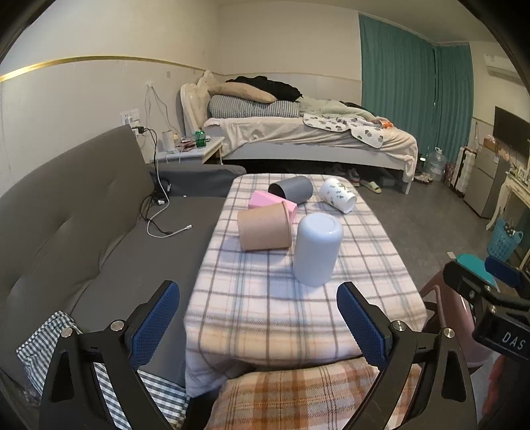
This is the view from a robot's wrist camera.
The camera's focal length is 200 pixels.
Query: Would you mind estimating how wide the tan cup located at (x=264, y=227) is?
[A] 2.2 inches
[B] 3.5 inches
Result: B
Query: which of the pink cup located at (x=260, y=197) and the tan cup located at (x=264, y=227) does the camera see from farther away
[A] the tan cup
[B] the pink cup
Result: B
